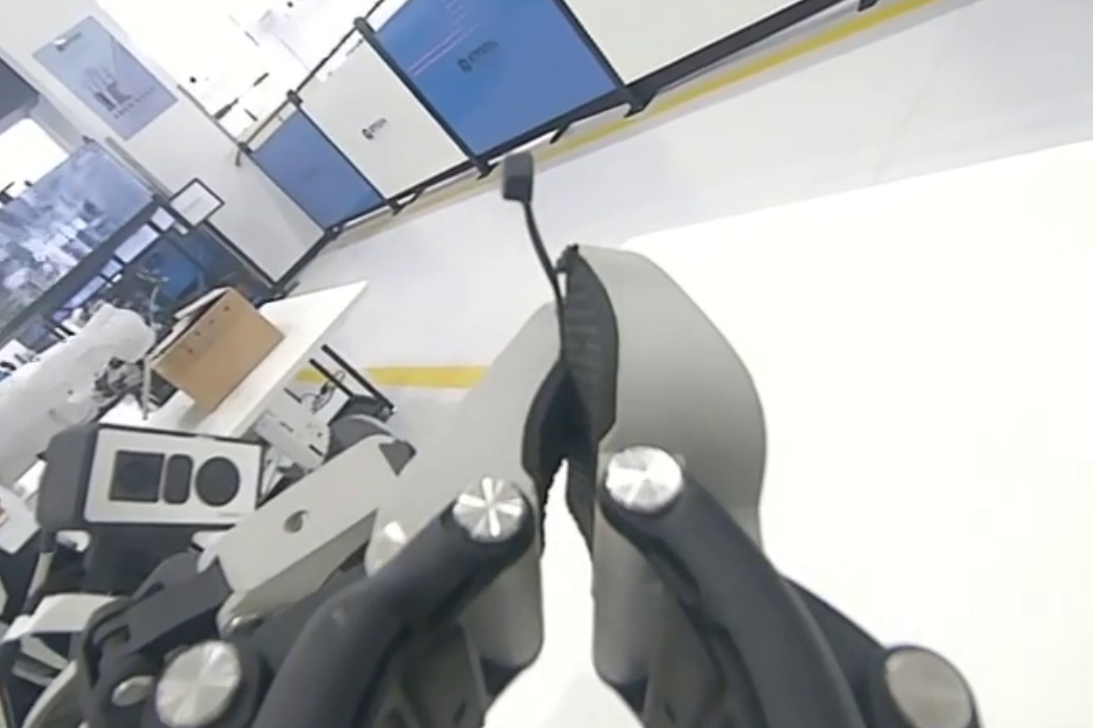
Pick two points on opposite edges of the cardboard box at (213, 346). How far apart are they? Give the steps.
True size ≈ 23.2 cm
Endpoints: (174, 386), (253, 306)
Size in pixels = √((253 − 174)² + (386 − 306)²) = 112 px
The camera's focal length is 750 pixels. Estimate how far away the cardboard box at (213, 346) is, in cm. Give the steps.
Distance = focal length × true size / size in pixels = 750 × 23.2 / 112 = 155.4 cm
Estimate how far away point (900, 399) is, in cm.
38.4
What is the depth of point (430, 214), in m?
4.243
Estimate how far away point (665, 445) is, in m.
0.096
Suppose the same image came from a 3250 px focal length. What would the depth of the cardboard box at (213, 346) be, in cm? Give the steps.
Distance = focal length × true size / size in pixels = 3250 × 23.2 / 112 = 673.2 cm
